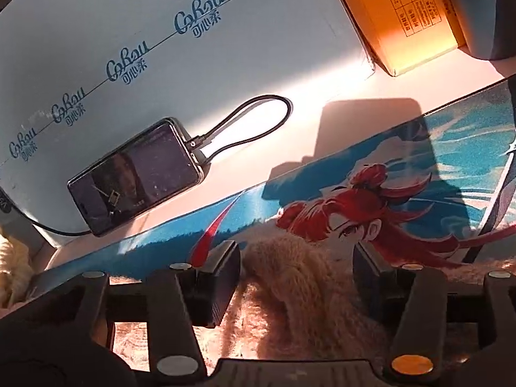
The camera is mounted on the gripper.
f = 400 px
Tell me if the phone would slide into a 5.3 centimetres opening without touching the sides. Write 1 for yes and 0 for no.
0
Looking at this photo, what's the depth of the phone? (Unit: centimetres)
39.1 centimetres
